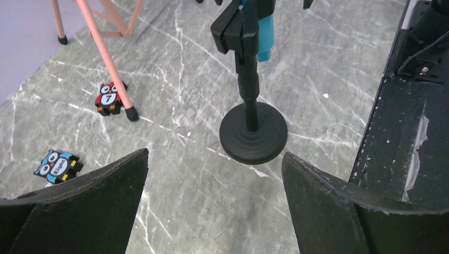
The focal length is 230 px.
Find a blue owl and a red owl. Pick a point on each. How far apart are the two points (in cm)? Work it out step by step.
Blue owl: pixel (58, 165), depth ≈ 38.7 cm
Red owl: pixel (109, 99), depth ≈ 44.1 cm
Gap in the image plane ≈ 13.6 cm
Depth gap = 44.1 − 38.7 = 5.4 cm
Distance = √(gap in the image plane² + depth gap²) = √(13.6² + 5.4²) = 14.6 cm
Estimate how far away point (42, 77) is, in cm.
53.3
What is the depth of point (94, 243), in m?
0.087
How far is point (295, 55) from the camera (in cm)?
44.3
